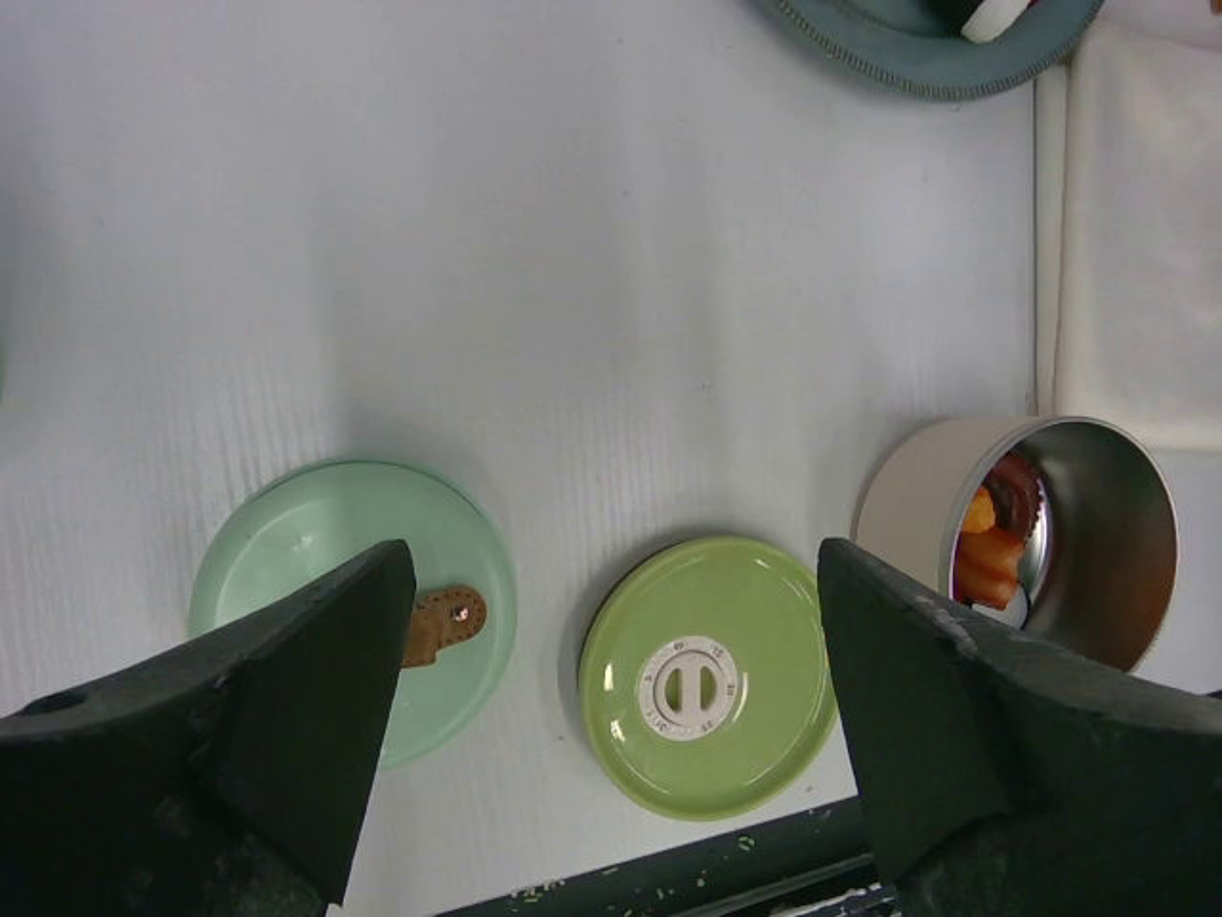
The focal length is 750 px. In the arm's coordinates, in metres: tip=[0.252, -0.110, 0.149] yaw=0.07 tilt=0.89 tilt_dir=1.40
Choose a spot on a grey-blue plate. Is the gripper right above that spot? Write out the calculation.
Grey-blue plate: pixel (892, 39)
Going straight down, the gripper lands at: (509, 500)
Error right in the picture: about 0.152 m
Error up in the picture: about 0.185 m
Picture right, in the arm's axes = (cos(yaw), sin(yaw)) = (cos(0.07), sin(0.07)) = (0.998, 0.070)
Picture up, in the arm's axes = (-sin(yaw), cos(yaw)) = (-0.070, 0.998)
Move = error right * picture right + error up * picture up = 0.152 * (0.998, 0.070) + 0.185 * (-0.070, 0.998) = (0.139, 0.195) m
Goal = tip + move = (0.252, -0.110) + (0.139, 0.195) = (0.391, 0.085) m
Length of the move = sqrt(0.139^2 + 0.195^2) = 0.239 m
Lined up (within 0.02 m)? 0.239 >= 0.02, so no
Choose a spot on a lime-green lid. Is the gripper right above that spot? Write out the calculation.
Lime-green lid: pixel (707, 686)
Going straight down, the gripper lands at: (509, 500)
Error right in the picture: about 0.078 m
Error up in the picture: about -0.077 m
Picture right, in the arm's axes = (cos(yaw), sin(yaw)) = (cos(0.07), sin(0.07)) = (0.998, 0.070)
Picture up, in the arm's axes = (-sin(yaw), cos(yaw)) = (-0.070, 0.998)
Move = error right * picture right + error up * picture up = 0.078 * (0.998, 0.070) + (-0.077) * (-0.070, 0.998) = (0.083, -0.071) m
Goal = tip + move = (0.252, -0.110) + (0.083, -0.071) = (0.335, -0.181) m
Length of the move = sqrt(0.083^2 + (-0.071)^2) = 0.109 m
Lined up (within 0.02 m)? 0.109 >= 0.02, so no
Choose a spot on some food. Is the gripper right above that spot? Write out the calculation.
Food: pixel (990, 549)
Going straight down, the gripper lands at: (509, 500)
Error right in the picture: about 0.200 m
Error up in the picture: about -0.024 m
Picture right, in the arm's axes = (cos(yaw), sin(yaw)) = (cos(0.07), sin(0.07)) = (0.998, 0.070)
Picture up, in the arm's axes = (-sin(yaw), cos(yaw)) = (-0.070, 0.998)
Move = error right * picture right + error up * picture up = 0.200 * (0.998, 0.070) + (-0.024) * (-0.070, 0.998) = (0.201, -0.010) m
Goal = tip + move = (0.252, -0.110) + (0.201, -0.010) = (0.453, -0.120) m
Length of the move = sqrt(0.201^2 + (-0.010)^2) = 0.201 m
Lined up (within 0.02 m)? 0.201 >= 0.02, so no
